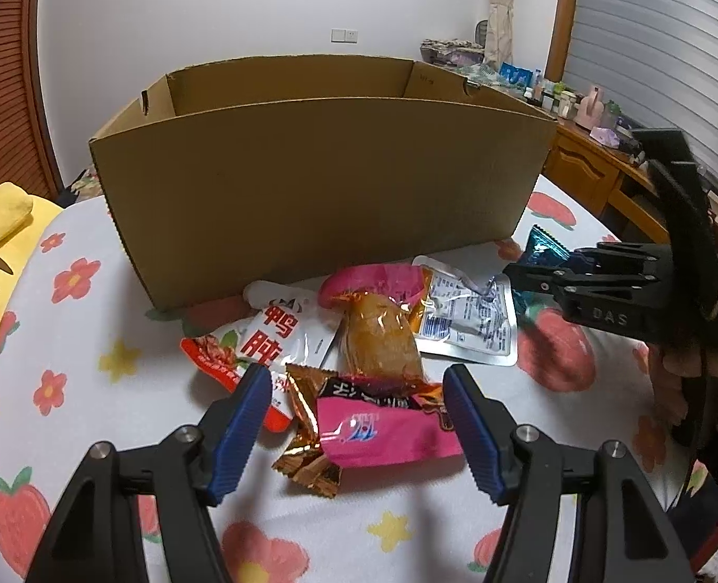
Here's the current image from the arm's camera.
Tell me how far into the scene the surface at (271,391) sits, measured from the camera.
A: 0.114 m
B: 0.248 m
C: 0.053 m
A
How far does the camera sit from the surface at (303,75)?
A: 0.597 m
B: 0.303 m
B
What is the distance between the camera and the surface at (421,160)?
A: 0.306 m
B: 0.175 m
B
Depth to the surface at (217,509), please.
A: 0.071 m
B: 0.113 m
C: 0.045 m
B
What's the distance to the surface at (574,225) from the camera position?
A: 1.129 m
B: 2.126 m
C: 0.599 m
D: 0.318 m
D
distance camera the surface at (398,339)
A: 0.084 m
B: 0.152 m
B
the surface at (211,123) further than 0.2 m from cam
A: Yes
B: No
B
